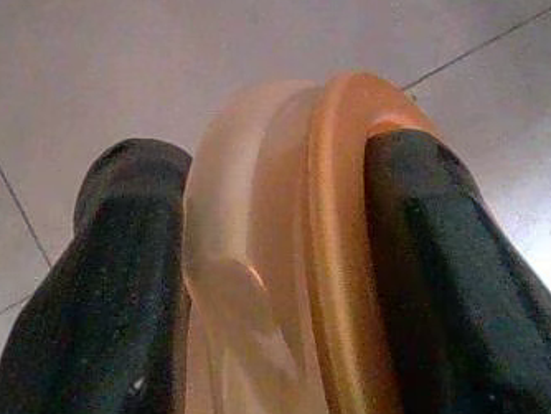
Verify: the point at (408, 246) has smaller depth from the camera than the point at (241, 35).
yes

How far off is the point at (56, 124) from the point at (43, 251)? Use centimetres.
12.9 cm

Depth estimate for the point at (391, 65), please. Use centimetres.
70.1 cm

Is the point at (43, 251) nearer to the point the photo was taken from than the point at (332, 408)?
no

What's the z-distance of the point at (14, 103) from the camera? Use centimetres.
66.4 cm

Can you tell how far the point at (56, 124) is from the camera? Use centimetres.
66.9 cm

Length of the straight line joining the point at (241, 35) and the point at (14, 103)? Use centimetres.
24.3 cm

